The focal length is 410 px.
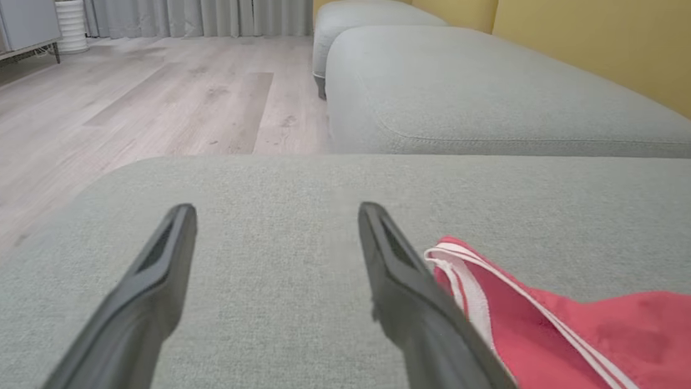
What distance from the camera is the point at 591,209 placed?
0.37 m

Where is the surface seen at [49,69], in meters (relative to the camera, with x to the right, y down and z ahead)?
(-1.873, -0.799, 2.285)

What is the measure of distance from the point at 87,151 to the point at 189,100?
0.63 m

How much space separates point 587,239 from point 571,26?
105.3 centimetres

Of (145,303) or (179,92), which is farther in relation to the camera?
(179,92)

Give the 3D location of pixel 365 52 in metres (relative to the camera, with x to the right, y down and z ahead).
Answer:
(0.053, -0.387, 1.121)

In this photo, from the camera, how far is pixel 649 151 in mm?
677

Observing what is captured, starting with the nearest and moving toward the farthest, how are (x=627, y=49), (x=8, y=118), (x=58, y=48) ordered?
(x=627, y=49) → (x=8, y=118) → (x=58, y=48)

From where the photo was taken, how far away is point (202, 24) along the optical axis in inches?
135.60

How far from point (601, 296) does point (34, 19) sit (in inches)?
117.05

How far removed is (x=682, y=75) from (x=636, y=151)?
0.29m

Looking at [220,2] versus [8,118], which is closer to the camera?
[8,118]

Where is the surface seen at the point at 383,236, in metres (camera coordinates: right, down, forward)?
(0.008, 0.010, 0.095)

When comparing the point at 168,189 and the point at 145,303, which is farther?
the point at 168,189

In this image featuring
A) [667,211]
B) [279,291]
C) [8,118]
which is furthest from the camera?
[8,118]

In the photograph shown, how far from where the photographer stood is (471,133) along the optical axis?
0.65 m

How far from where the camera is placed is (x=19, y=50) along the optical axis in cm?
201.9

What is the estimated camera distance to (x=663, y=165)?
48.9 centimetres

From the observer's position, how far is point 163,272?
2.98 inches

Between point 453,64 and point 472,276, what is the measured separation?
79.0 centimetres

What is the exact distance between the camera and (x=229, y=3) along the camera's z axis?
11.134ft

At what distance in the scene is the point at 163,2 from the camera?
3.31m

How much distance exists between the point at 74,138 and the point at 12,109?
0.58m
